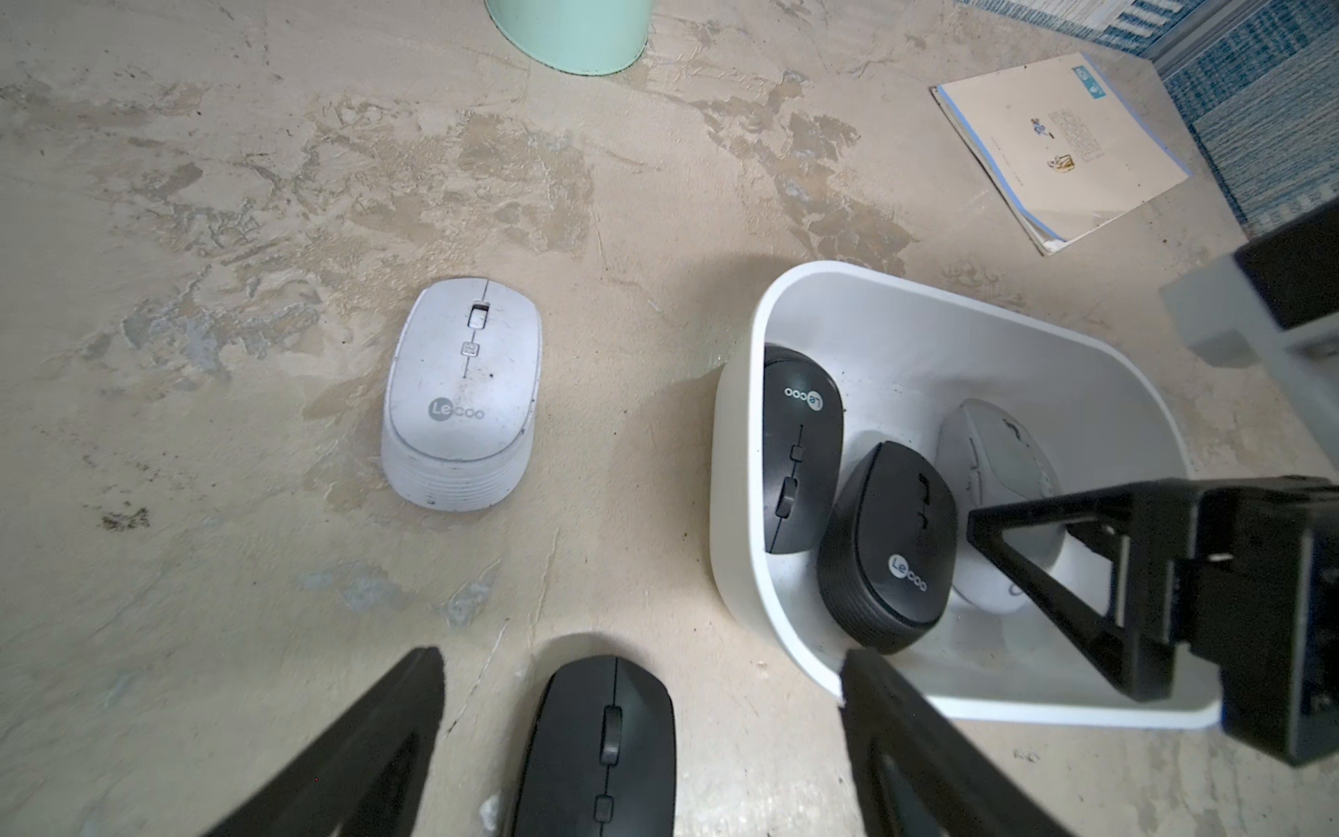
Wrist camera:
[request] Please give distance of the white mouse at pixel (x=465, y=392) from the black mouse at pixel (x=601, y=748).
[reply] roughly 5.1 inches
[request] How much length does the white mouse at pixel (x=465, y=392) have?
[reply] roughly 3.8 inches
